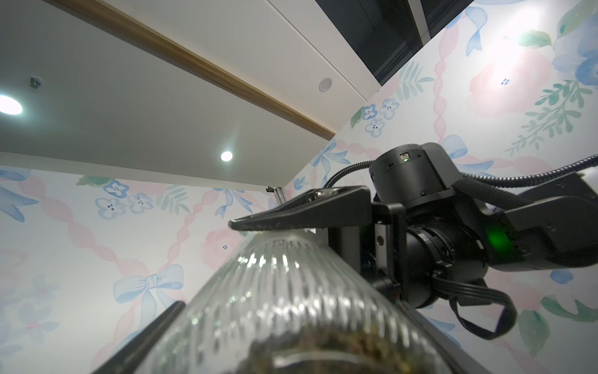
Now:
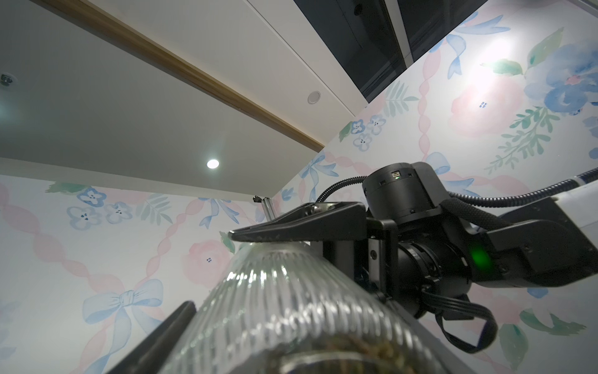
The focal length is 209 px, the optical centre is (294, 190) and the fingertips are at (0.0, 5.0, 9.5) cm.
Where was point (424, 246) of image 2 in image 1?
[436, 230]
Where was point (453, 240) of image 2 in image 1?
[467, 222]
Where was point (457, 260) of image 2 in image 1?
[472, 243]
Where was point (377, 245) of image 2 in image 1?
[383, 230]
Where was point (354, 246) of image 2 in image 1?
[360, 232]
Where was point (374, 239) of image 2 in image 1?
[381, 224]
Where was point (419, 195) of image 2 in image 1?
[430, 177]
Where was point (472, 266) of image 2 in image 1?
[489, 249]
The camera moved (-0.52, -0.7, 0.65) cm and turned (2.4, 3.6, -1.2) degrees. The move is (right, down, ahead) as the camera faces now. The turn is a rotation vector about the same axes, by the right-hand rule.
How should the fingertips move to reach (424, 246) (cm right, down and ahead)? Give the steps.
In image 1: (436, 230)
Lens distortion: small
Without the rotation = (436, 230) rotated by (-2.4, -3.6, 1.2) degrees = (418, 240)
Disparity in x = 418 - 424 = -6 px, too small to triangulate
Depth ≈ 17.0 cm
Right of the camera ≈ 10.6 cm
Down from the camera ≈ 4.3 cm
From the fingertips = (right, down, depth) - fingertips = (10.6, 4.3, 17.0) - (0.0, 5.0, 9.5) = (10.6, -0.7, 7.5) cm
Between the fingers? no
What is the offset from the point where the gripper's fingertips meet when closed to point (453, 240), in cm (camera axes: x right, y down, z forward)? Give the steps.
In image 1: (467, 222)
Lens distortion: small
Without the rotation = (467, 222) rotated by (-2.4, -3.6, 1.2) degrees = (446, 233)
Disparity in x = 446 - 453 = -7 px, too small to triangulate
Depth ≈ 19.0 cm
Right of the camera ≈ 14.4 cm
Down from the camera ≈ 4.2 cm
From the fingertips = (right, down, depth) - fingertips = (14.4, 4.2, 19.0) - (0.0, 5.0, 9.5) = (14.4, -0.8, 9.5) cm
Between the fingers? no
